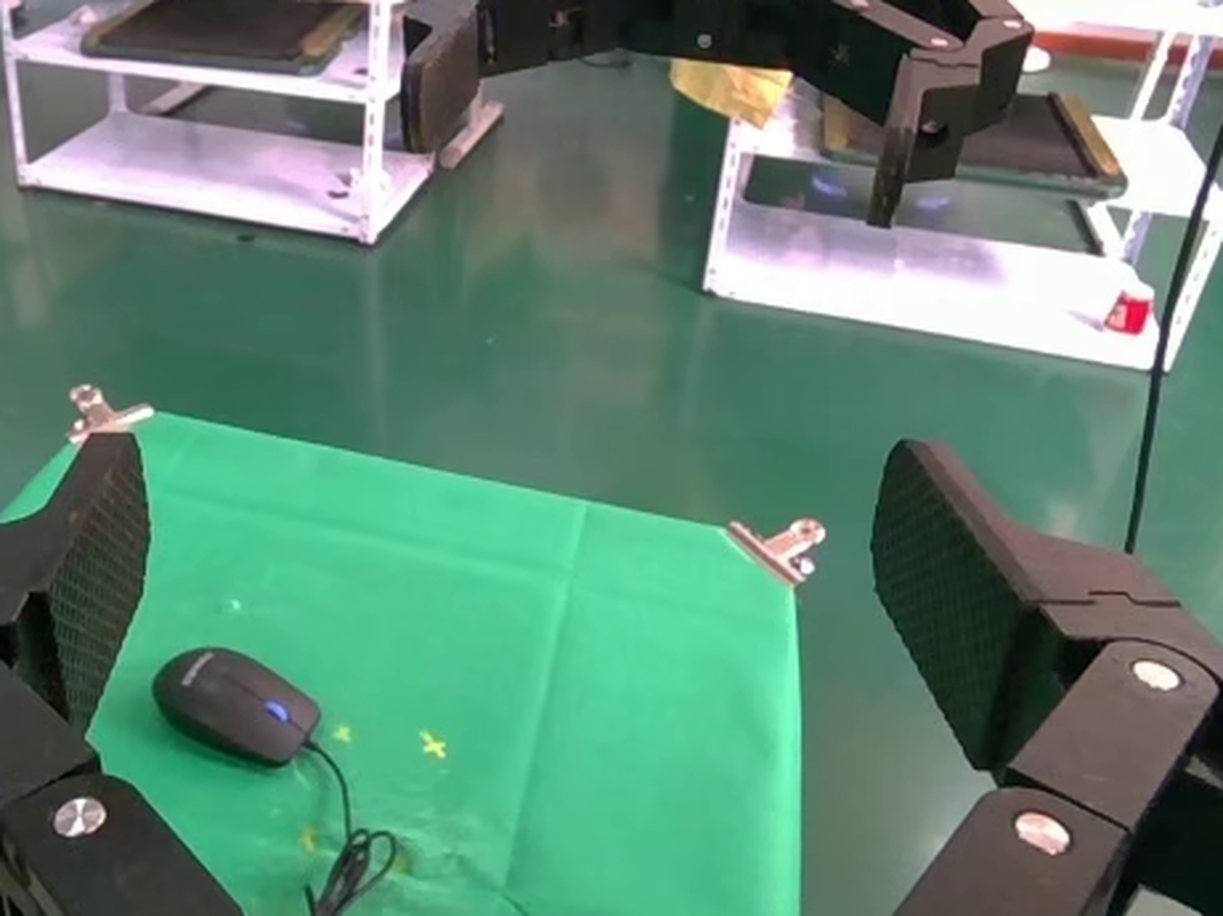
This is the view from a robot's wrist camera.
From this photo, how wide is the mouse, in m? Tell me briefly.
0.053 m, roughly.
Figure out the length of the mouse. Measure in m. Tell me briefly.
0.094 m or so.
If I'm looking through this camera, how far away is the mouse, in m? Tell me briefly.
I'd say 0.661 m.
